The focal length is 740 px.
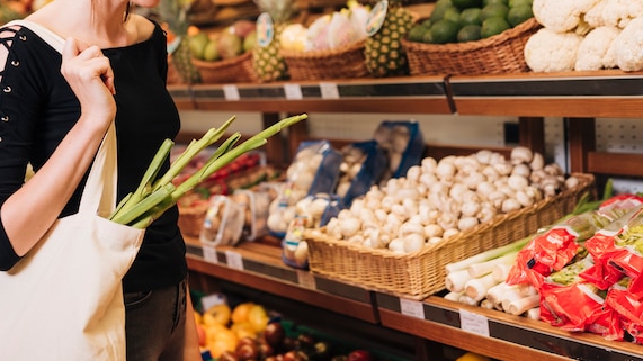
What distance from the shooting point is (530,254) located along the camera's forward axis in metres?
1.93

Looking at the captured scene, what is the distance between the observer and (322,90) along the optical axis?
270 cm

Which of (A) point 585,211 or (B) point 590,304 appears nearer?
(B) point 590,304

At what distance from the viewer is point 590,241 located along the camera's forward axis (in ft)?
5.84

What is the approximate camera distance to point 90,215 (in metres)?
1.24

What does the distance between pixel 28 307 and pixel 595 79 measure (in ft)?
4.61

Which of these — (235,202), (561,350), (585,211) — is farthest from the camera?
(235,202)

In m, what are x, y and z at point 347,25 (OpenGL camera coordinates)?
(0.10, 0.58, -2.76)

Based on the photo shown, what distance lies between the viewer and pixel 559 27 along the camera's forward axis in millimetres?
2061

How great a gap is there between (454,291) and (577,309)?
434 millimetres

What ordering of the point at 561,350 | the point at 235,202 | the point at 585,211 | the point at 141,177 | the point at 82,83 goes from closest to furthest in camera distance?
the point at 82,83 → the point at 141,177 → the point at 561,350 → the point at 585,211 → the point at 235,202

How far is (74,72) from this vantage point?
1.21m

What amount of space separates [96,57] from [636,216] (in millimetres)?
1295

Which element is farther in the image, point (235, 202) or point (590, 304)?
point (235, 202)

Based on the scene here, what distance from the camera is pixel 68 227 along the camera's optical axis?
48.7 inches

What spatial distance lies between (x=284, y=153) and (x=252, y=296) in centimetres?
78

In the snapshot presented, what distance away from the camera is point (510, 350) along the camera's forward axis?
74.6 inches

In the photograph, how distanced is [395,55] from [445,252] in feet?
2.37

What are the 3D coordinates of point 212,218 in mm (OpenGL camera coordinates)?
(-450, -158, -3049)

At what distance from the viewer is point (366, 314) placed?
2315 mm

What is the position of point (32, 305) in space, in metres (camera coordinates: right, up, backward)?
(-0.48, -0.21, -1.23)

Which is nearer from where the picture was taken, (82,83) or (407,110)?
(82,83)

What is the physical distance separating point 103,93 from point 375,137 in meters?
1.98
